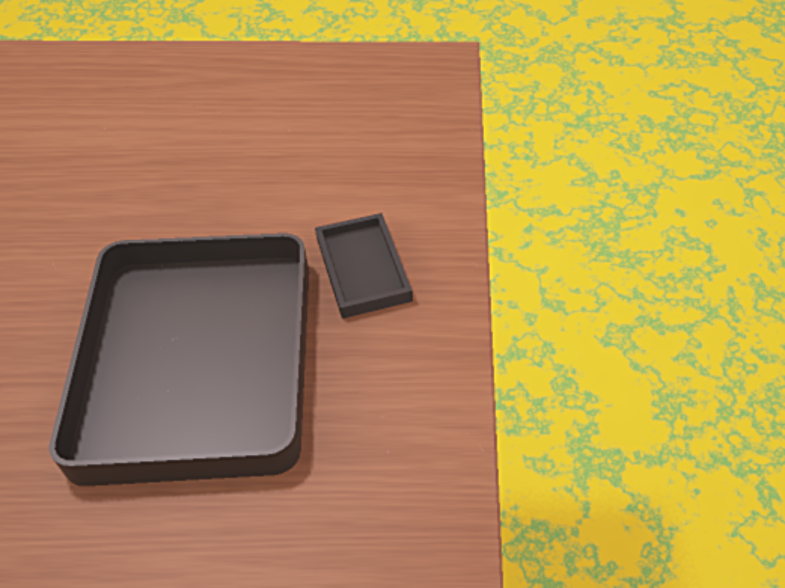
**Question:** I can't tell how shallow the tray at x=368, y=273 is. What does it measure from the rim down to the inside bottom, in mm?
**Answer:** 8 millimetres

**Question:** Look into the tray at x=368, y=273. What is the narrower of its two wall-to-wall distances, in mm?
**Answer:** 44 millimetres

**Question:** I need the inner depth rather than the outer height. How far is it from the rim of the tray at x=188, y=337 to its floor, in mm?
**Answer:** 22 millimetres

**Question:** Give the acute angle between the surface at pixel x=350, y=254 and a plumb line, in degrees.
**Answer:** 90°

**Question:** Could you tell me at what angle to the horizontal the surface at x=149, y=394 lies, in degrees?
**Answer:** 0°

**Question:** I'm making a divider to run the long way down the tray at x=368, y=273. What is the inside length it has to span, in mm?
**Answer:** 74 millimetres

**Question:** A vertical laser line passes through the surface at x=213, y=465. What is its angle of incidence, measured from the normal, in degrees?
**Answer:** 89°

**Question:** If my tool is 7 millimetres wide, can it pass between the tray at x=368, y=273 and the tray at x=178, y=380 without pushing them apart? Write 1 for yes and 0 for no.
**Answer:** 1

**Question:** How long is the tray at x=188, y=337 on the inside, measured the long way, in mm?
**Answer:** 176 millimetres

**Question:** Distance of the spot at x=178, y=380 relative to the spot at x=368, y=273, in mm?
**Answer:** 152 millimetres

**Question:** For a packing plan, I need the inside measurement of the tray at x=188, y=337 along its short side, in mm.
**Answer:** 139 millimetres

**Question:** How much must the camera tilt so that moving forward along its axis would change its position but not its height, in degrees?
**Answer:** 49°

